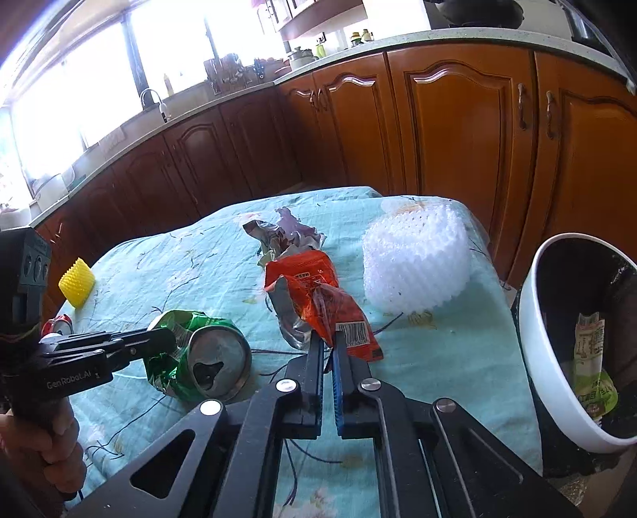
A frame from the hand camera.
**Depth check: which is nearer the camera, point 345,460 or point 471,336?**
point 345,460

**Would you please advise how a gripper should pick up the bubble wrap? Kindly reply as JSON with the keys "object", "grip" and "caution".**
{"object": "bubble wrap", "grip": "Close the jaws gently around the middle of the bundle", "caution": "It is soft and light, so lift slowly and check that it does not slip or unroll"}

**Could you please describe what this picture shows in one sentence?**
A gripper reaches towards a table with a pale blue patterned cloth, on which lie crumpled packaging, a crushed can, bubble wrap and a yellow item, with a bin to the right and wooden kitchen cabinets behind.

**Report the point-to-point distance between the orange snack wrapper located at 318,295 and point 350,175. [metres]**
1.083 meters

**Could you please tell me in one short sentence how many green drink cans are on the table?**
There is one green drink can on the table.

